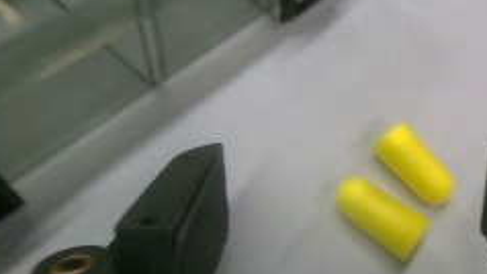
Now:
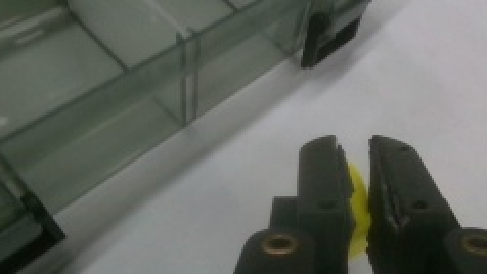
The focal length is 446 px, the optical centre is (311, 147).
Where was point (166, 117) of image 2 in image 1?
[132, 76]
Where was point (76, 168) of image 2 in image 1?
[28, 126]
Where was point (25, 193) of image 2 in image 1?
out of view
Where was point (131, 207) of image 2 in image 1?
[100, 172]
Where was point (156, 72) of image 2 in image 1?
[104, 15]
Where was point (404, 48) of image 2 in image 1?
out of view
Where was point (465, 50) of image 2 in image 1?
out of view
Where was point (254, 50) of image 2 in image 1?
out of view
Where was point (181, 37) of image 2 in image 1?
out of view
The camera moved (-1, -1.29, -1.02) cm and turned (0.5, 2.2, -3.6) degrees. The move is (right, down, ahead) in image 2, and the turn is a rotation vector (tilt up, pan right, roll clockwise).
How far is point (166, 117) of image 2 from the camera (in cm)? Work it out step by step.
Match in image 1: (132, 76)
Lens distortion: small
With the camera's turn undone = (132, 76) rotated by (-0.5, -2.2, 3.6) degrees = (117, 67)
Parallax in y = 67 - 117 = -50 px
Pixels from centre = 67 - 147 = -80 px
Depth = (focal length · move down - pixels from centre · move ahead) / parallax = (446 · (-1.29) - (-80) · (-1.02)) / (-50) = (-575.34 - 81.6) / (-50) = -656.94 / (-50) = 13.1 cm
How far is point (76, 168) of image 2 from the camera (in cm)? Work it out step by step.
Match in image 1: (28, 126)
Lens distortion: small
With the camera's turn undone = (28, 126) rotated by (-0.5, -2.2, 3.6) degrees = (5, 111)
Parallax in x = 5 - 76 = -71 px
Pixels from centre = 5 - 311 = -306 px
Depth = (focal length · move right - pixels from centre · move ahead) / parallax = (446 · (-1) - (-306) · (-1.02)) / (-71) = (-446 - 312.12) / (-71) = -758.12 / (-71) = 10.7 cm
